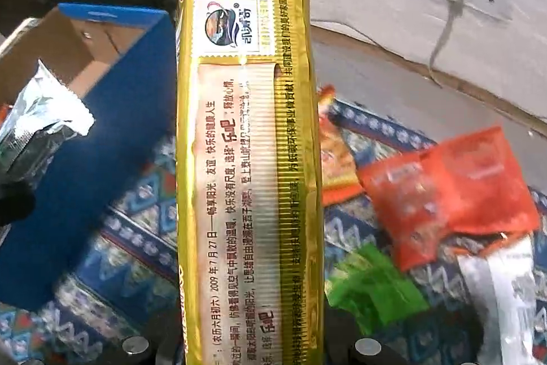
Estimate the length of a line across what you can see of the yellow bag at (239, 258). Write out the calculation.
Actual span ≈ 3.0 cm
Endpoints: (179, 260), (321, 257)
Span in pixels = √((321 − 179)² + (260 − 257)²) = 142 px
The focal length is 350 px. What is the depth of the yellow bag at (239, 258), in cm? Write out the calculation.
Depth = focal length × actual span ÷ span in pixels = 350 × 3.0 ÷ 142 = 7.4 cm
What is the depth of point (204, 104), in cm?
7.0
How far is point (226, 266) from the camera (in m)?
0.069
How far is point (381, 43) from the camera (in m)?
0.828
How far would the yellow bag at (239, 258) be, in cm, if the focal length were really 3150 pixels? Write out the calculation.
Depth = focal length × actual span ÷ span in pixels = 3150 × 3.0 ÷ 142 = 66.5 cm
